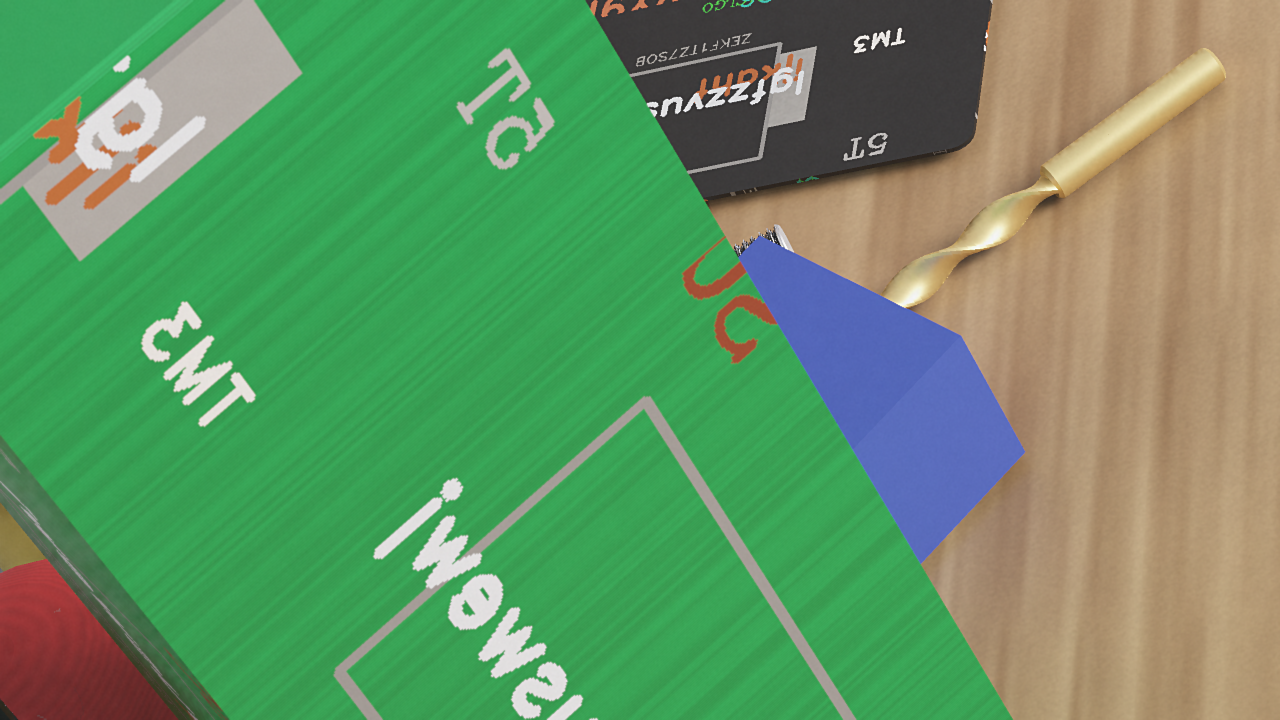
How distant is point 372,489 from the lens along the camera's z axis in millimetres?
400

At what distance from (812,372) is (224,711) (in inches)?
6.96

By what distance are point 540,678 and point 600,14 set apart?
10.53 inches

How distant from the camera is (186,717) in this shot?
477 mm

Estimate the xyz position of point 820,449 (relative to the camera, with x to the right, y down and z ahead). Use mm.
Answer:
(19, 9, 431)

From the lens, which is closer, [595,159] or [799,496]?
[595,159]

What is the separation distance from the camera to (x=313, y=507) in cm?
39.7

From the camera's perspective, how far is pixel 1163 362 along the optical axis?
57.5cm

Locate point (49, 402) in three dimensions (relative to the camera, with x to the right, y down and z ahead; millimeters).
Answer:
(-53, 4, 376)

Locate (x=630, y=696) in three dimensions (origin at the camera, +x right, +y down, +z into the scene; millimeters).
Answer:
(-1, 35, 431)

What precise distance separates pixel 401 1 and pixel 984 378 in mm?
199

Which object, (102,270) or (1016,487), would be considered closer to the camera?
(102,270)

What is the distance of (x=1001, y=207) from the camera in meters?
0.60

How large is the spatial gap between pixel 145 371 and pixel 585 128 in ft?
0.16

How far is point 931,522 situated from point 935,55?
0.10 metres

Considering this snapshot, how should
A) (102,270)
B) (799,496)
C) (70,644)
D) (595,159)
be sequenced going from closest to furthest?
1. (102,270)
2. (595,159)
3. (799,496)
4. (70,644)

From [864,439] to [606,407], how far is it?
143mm

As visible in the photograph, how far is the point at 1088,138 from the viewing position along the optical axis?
603 mm

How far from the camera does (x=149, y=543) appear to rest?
0.39 meters

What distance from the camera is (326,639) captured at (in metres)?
0.41

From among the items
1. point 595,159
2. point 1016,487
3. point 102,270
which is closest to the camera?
point 102,270

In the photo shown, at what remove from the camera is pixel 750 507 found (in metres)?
0.43
